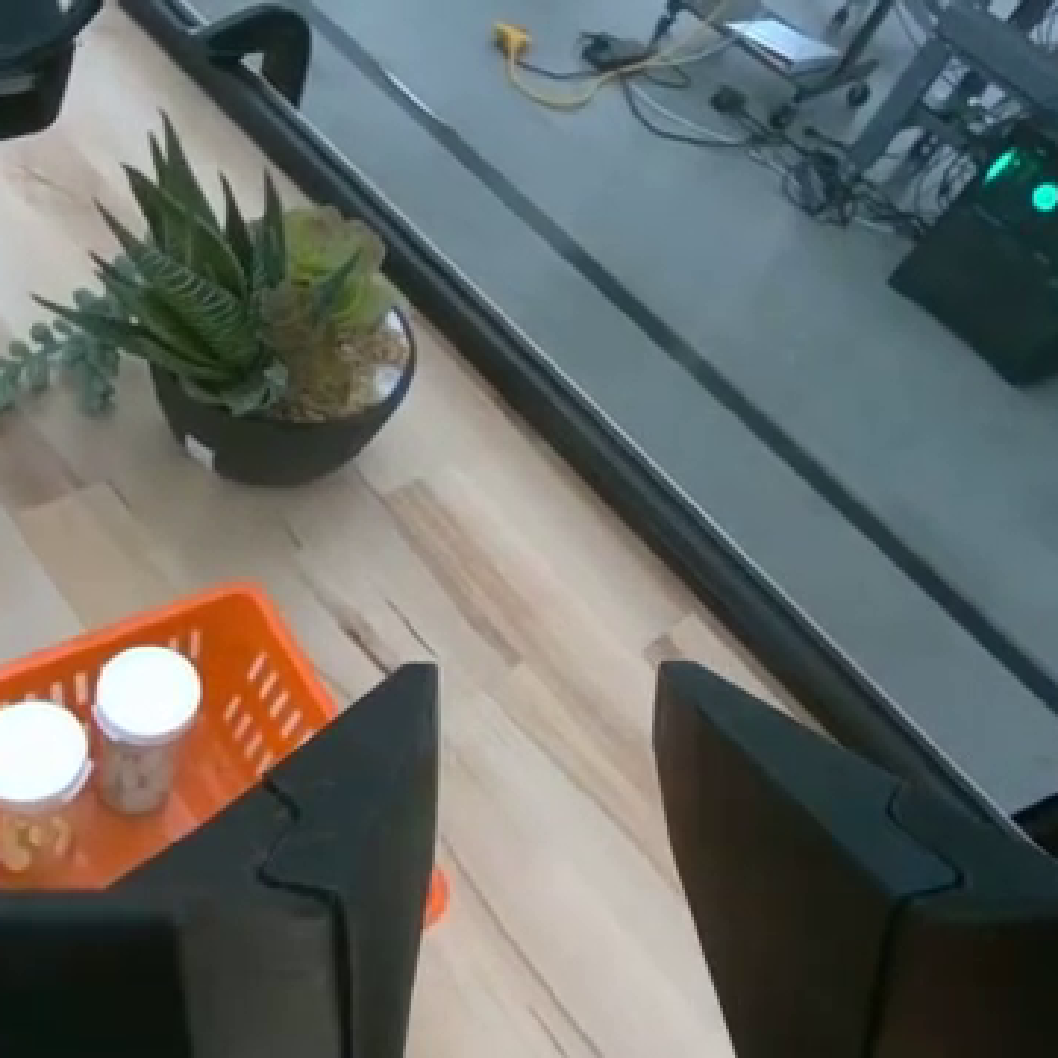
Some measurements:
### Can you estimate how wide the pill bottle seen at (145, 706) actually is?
2.3 cm.

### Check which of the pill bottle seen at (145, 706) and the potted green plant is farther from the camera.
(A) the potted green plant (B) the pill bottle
A

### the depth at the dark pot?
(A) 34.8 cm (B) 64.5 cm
A

